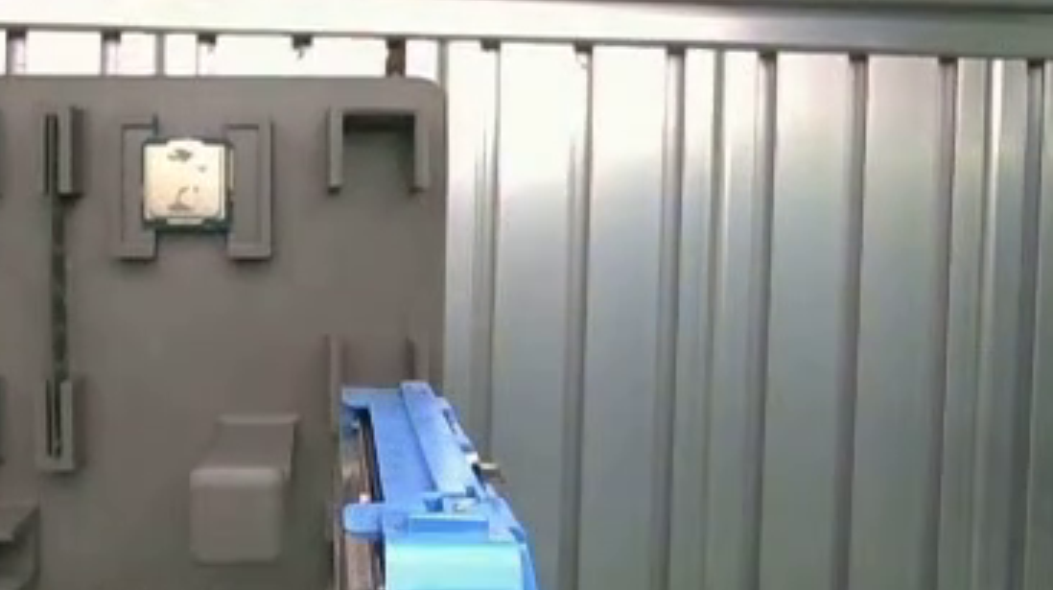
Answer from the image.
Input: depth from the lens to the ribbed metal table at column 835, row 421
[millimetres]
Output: 491
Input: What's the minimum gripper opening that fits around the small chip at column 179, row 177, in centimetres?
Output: 3.5
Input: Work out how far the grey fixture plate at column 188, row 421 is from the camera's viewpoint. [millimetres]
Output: 474
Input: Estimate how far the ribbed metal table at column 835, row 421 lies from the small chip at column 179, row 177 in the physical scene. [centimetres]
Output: 29.9
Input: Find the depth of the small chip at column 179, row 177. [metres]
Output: 0.459
